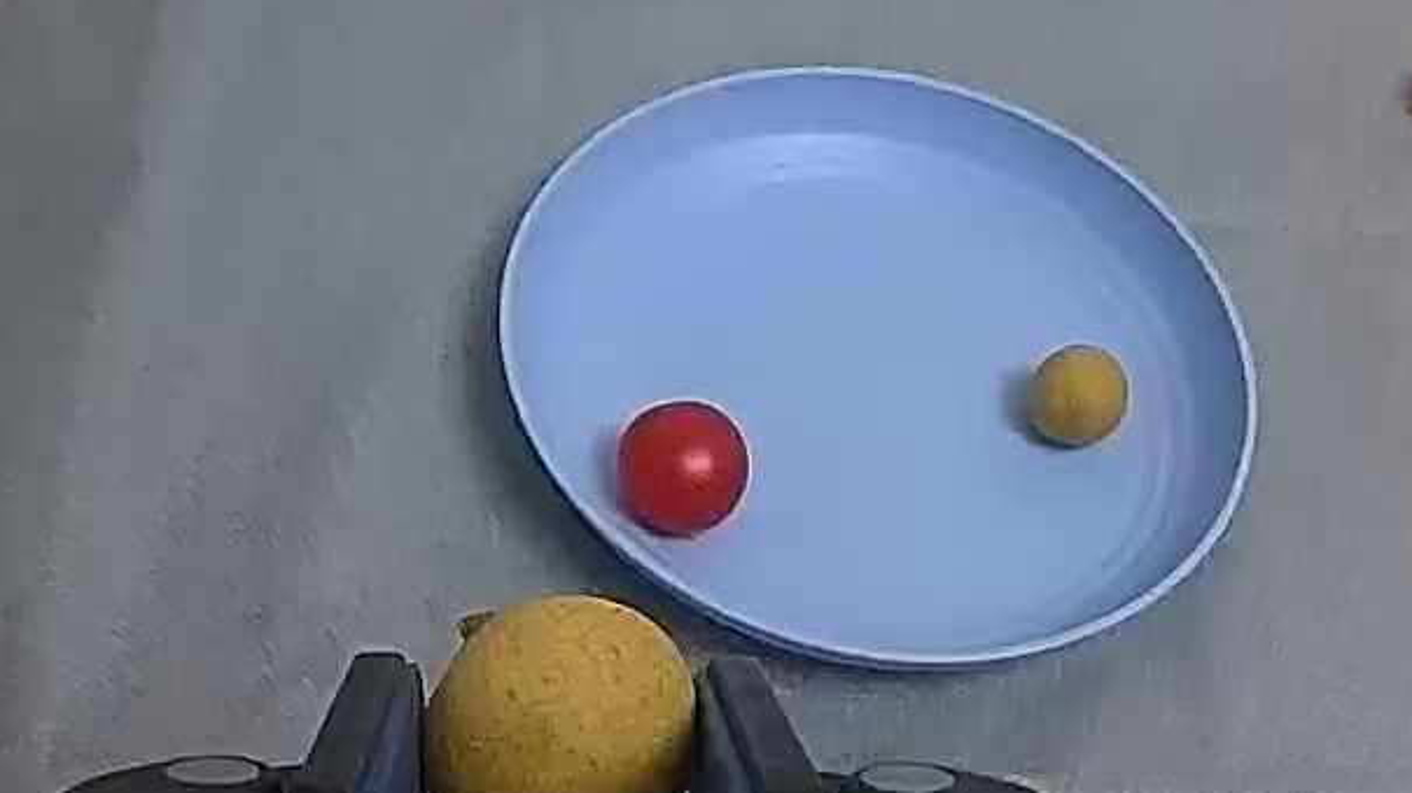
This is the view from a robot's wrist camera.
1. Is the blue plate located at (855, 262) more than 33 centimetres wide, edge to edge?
No.
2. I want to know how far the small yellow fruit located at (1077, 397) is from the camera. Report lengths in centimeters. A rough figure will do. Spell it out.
Forty-three centimetres.
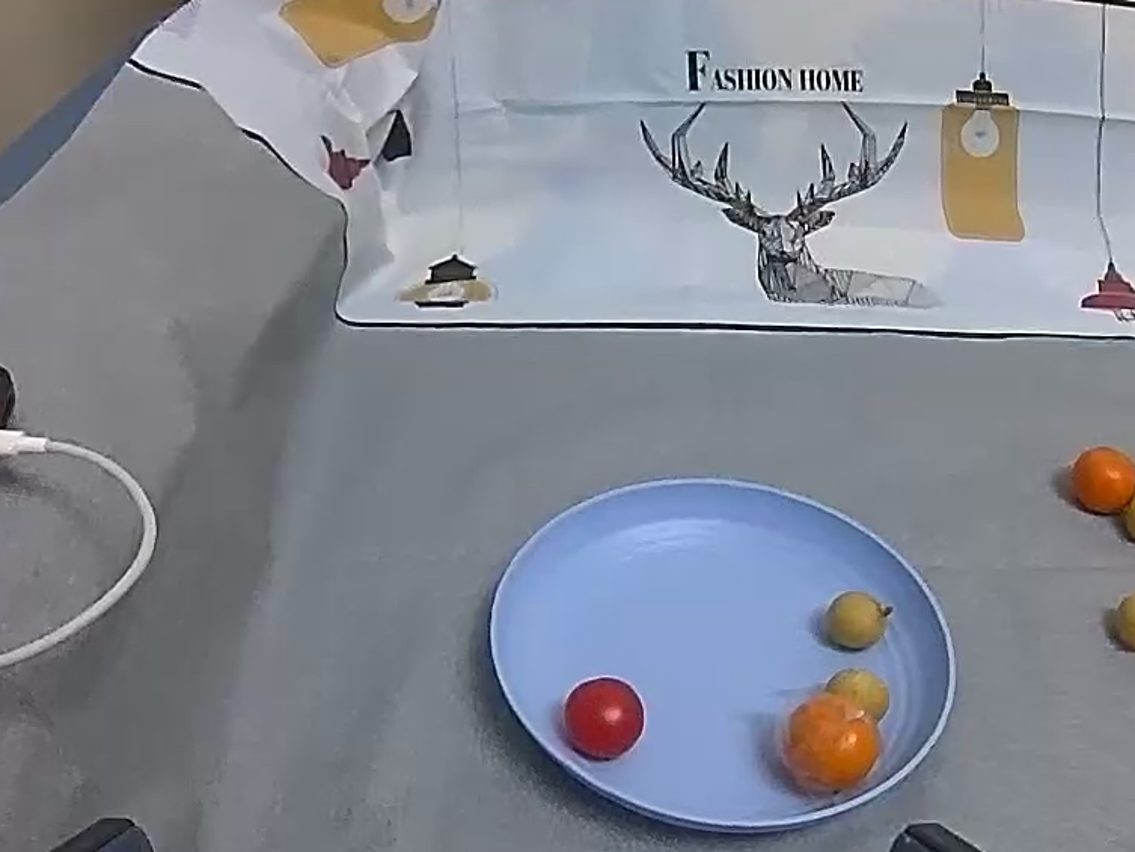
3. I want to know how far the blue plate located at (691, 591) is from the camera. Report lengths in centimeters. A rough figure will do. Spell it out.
Fifty-one centimetres.
